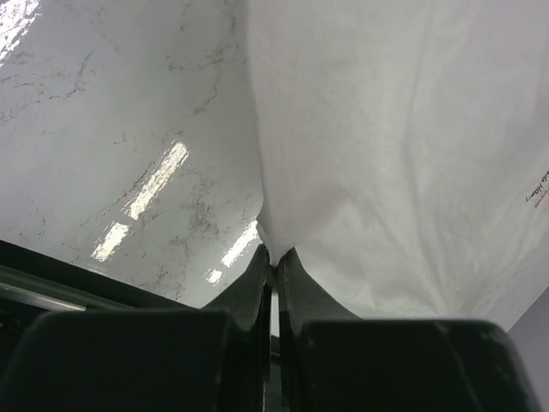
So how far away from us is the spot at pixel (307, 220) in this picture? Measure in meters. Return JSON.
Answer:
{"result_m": 0.294}
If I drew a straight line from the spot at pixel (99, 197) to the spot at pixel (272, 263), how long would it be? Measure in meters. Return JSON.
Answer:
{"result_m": 0.163}
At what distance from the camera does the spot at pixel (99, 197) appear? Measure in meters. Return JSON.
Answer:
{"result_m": 0.223}
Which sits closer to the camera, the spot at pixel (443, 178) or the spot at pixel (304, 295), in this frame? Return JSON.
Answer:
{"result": "spot at pixel (304, 295)"}
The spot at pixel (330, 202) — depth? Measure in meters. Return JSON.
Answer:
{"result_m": 0.302}
